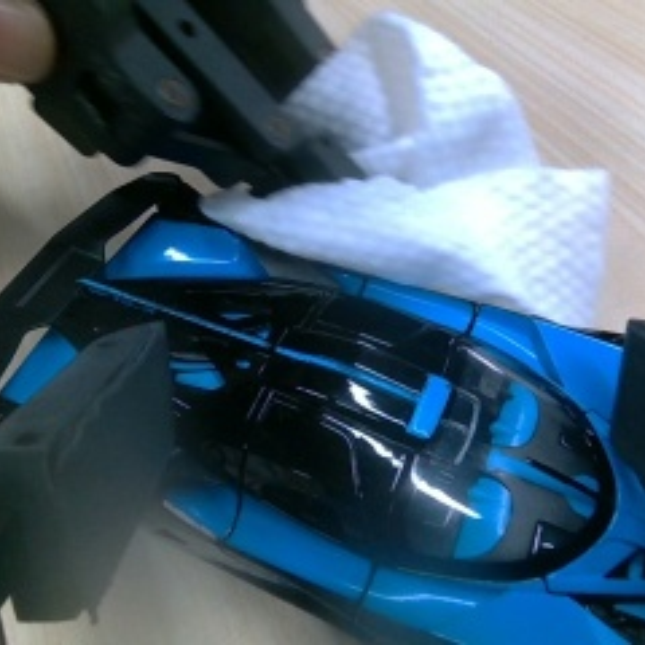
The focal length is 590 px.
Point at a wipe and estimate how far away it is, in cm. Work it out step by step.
Pixel: (468, 221)
Opposite edges: (392, 278), (455, 47)
Size in pixels = sqrt((455 - 392)^2 + (278 - 47)^2) = 239 px
Real size ≈ 5.0 cm
Depth = focal length * real size / size in pixels = 590 * 5.0 / 239 = 12.3 cm
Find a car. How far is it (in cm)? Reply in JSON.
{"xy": [396, 479], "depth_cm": 9.2}
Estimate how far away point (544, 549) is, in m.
0.091
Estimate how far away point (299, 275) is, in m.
0.124
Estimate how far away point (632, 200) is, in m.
0.164
